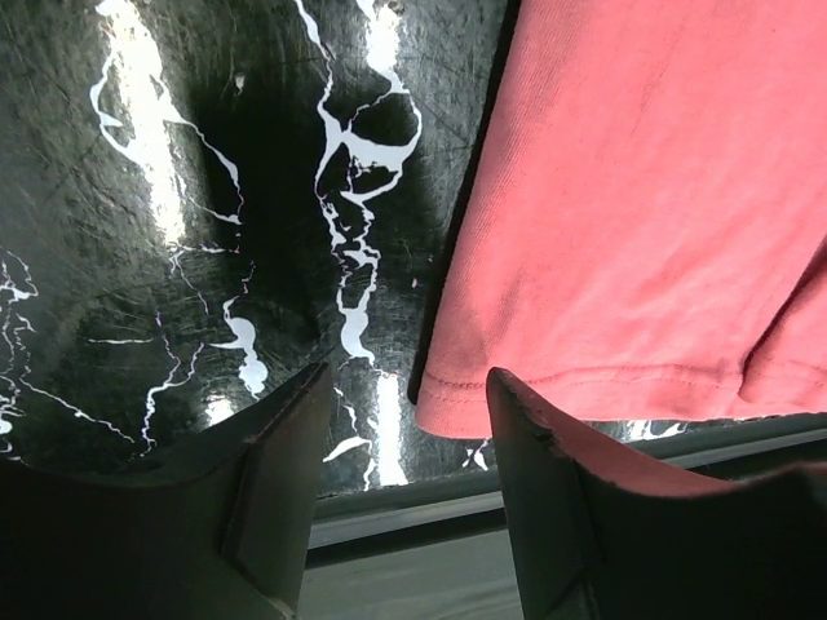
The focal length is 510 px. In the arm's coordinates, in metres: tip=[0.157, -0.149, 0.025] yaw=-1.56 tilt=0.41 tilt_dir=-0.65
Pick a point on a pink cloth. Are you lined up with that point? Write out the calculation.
Pink cloth: at (638, 268)
Where the gripper would land: (395, 347)
Error right in the image ≈ 0.081 m
Error up in the image ≈ 0.022 m
Image right, in the arm's axes = (cos(yaw), sin(yaw)) = (cos(-1.56), sin(-1.56)) = (0.011, -1.000)
Image up, in the arm's axes = (-sin(yaw), cos(yaw)) = (1.000, 0.011)
Move = error right × image right + error up × image up = 0.081 × (0.011, -1.000) + 0.022 × (1.000, 0.011) = (0.023, -0.081) m
Target = tip + move = (0.157, -0.149) + (0.023, -0.081) = (0.180, -0.230) m
Length of the move = √(0.023² + (-0.081)²) = 0.084 m
Lined up (within 0.02 m)? 0.084 ≥ 0.02, so no
